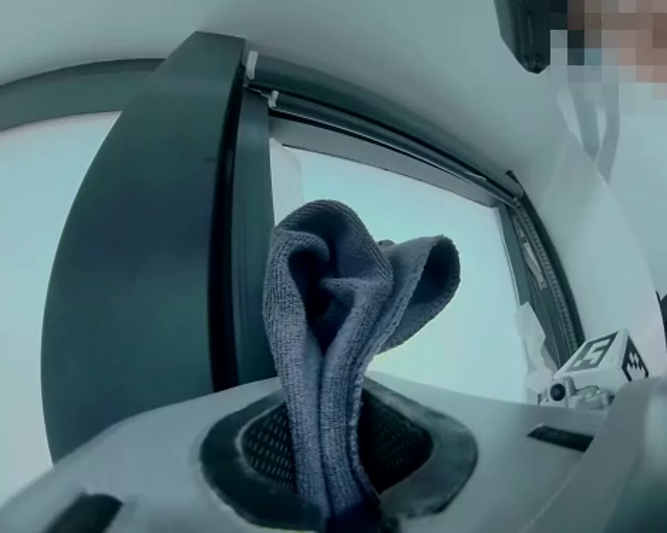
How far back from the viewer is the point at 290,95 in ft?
0.68

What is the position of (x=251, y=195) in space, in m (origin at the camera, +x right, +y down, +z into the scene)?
(-0.060, -0.052, 0.146)

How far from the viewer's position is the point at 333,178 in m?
0.34

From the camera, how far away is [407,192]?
0.42 meters

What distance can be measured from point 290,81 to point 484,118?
45.7cm

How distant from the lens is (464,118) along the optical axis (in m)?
0.38

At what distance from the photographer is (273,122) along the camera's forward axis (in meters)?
0.26

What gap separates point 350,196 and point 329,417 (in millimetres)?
327

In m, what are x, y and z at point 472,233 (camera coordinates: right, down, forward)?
(0.373, -0.087, 0.516)

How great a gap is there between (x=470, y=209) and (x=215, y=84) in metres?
0.64

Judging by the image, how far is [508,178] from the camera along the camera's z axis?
0.51 metres

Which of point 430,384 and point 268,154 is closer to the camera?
point 268,154

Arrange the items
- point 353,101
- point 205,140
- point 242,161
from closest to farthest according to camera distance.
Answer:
point 205,140
point 242,161
point 353,101

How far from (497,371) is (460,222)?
1.278ft

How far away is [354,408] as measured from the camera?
7.5 cm

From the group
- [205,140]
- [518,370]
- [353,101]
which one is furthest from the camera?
[518,370]

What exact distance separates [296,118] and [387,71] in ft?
0.61

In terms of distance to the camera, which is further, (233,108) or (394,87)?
(394,87)

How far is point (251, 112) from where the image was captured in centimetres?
17.9

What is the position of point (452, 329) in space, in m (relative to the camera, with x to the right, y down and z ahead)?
(0.239, 0.125, 0.390)

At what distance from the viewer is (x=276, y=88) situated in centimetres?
19.5

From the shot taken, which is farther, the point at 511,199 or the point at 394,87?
the point at 511,199

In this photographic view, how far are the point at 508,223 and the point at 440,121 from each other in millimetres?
439
